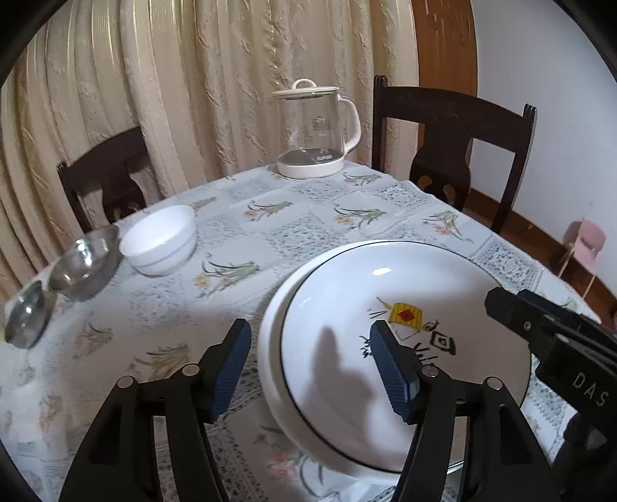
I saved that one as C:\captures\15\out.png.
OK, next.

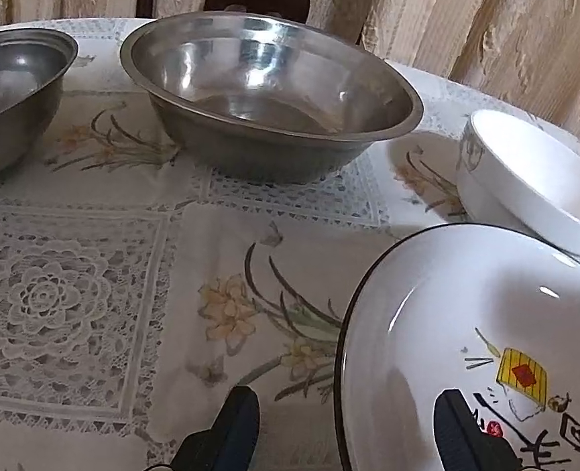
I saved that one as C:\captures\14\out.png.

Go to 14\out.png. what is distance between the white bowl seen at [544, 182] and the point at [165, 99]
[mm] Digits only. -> 233
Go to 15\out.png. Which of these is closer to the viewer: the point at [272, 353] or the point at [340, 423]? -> point at [340, 423]
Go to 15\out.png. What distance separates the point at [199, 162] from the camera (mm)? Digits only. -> 571
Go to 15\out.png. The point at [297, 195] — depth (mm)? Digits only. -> 395
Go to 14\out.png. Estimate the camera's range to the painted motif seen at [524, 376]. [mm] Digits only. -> 143
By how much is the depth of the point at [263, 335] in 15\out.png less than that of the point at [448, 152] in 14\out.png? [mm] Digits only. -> 130
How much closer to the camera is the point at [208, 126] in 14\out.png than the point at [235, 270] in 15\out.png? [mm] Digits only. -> 97
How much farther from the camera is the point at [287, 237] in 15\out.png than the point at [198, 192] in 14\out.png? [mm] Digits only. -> 110
